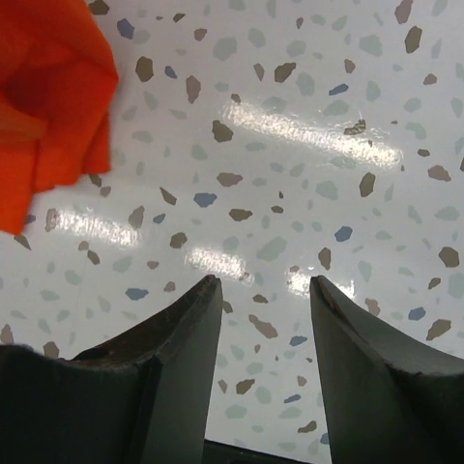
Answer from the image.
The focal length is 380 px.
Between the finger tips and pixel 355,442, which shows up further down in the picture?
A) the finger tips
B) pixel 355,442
B
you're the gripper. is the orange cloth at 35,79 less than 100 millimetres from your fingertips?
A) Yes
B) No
B
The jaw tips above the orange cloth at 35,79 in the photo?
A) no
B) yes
A
